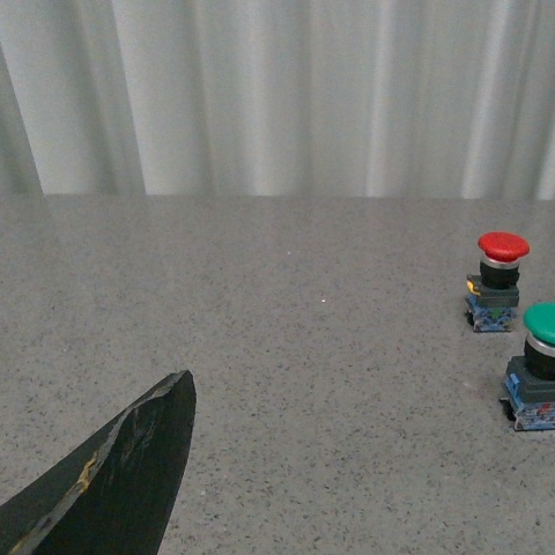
Find the left/right offset of the red-capped button @ x=503, y=248 relative to the tips of the gripper. Answer in mm.
=> It comes to 118 mm to the right.
How much more must the gripper move forward for its fingers to be level with the red-capped button @ x=503, y=248 in mm?
=> 238 mm or so.
